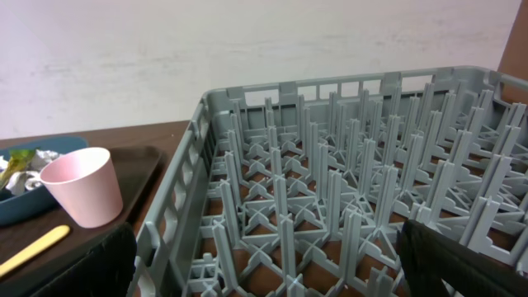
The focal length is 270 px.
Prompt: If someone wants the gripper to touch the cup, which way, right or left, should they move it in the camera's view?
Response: Left.

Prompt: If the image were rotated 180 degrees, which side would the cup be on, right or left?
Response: Right.

